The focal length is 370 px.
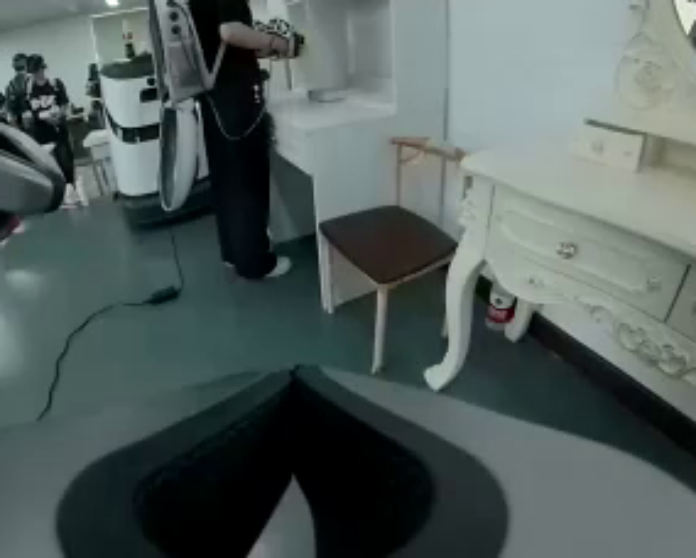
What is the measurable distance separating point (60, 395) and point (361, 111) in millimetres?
1693

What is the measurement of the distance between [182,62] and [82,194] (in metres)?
2.31

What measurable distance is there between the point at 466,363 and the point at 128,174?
2327mm

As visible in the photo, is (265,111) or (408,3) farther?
(265,111)

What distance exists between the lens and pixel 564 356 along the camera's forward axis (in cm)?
139.8

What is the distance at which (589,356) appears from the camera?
1299 millimetres

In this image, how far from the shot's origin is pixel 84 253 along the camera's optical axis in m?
2.06

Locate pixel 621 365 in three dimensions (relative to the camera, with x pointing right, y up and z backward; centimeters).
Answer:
(96.5, -33.9, -121.0)

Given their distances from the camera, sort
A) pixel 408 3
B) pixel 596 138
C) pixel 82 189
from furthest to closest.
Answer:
pixel 82 189 > pixel 408 3 > pixel 596 138

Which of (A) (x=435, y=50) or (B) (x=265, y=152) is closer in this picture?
(A) (x=435, y=50)

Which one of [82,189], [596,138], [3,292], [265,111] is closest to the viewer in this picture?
[596,138]

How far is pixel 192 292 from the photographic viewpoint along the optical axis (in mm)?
1778

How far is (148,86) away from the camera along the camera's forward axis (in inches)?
74.82

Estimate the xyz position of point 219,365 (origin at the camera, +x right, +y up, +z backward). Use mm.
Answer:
(-497, -356, -1422)

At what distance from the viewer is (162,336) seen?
153.1 cm

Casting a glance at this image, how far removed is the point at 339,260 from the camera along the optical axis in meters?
1.57

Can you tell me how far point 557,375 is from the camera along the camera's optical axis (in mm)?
1341

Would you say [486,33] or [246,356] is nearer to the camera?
[486,33]

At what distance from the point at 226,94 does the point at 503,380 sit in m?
1.50

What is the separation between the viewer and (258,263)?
1.81 m

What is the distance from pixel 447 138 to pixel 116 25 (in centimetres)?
413.0

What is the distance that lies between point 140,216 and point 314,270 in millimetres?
1347

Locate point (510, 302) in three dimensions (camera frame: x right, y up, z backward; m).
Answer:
(0.654, -0.107, -1.480)
